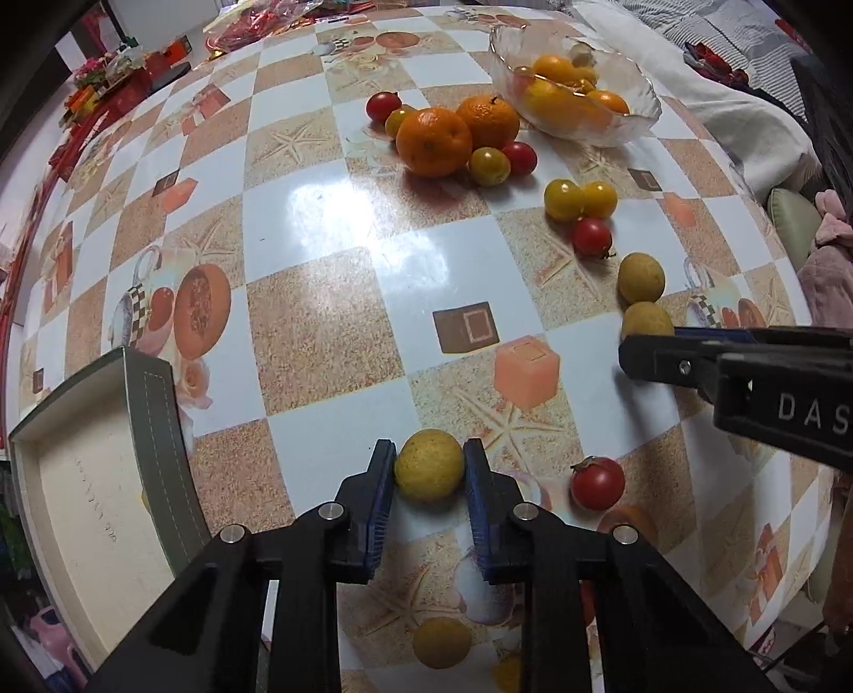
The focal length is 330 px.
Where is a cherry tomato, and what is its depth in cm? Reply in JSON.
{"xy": [596, 484], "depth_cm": 11.0}
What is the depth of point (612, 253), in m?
0.150
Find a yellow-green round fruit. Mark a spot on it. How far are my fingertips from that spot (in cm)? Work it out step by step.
Where the fingertips would meet: pixel (429, 449), depth ≈ 13.1 cm
Yellow-green round fruit: pixel (427, 467), depth ≈ 10.4 cm
Ahead = object depth − fingertip depth = 10.4 − 13.1 = -2.7 cm
Right of the fingertips ≈ 0.0 cm
Down from the fingertips ≈ -0.1 cm
Total distance = √(ahead² + right² + down²) = √((-2.7)² + 0.0² + (-0.1)²) = 2.7 cm
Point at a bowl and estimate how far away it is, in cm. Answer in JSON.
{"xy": [564, 114], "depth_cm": 13.6}
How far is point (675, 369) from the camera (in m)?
0.094
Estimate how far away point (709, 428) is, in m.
0.131
